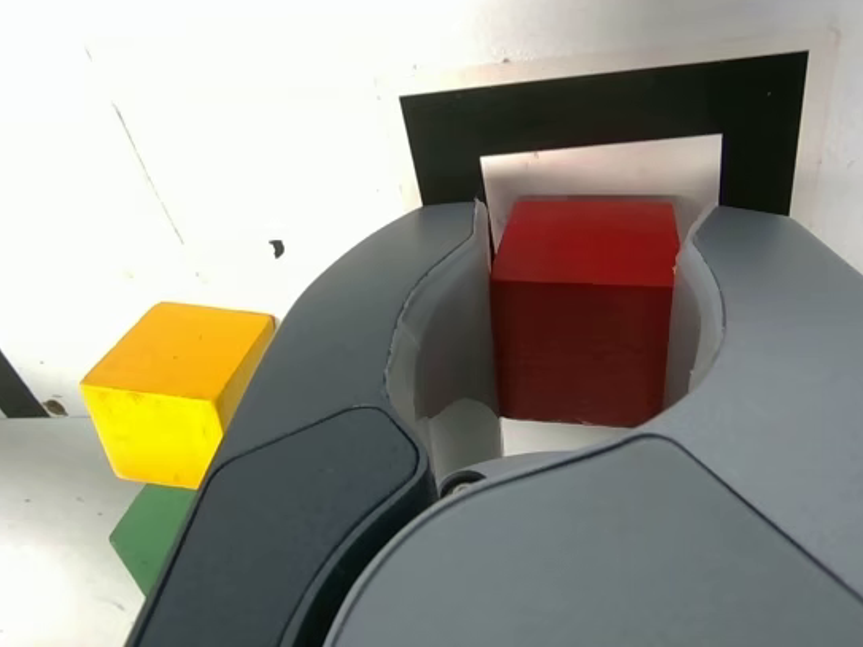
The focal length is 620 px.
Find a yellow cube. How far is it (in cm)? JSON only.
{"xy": [164, 391], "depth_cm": 17.1}
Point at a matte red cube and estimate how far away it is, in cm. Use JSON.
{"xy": [603, 240], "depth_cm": 13.4}
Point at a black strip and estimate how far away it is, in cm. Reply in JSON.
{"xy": [8, 391], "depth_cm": 23.7}
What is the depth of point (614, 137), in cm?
15.7
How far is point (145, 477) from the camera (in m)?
0.189
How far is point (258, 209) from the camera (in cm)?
18.0
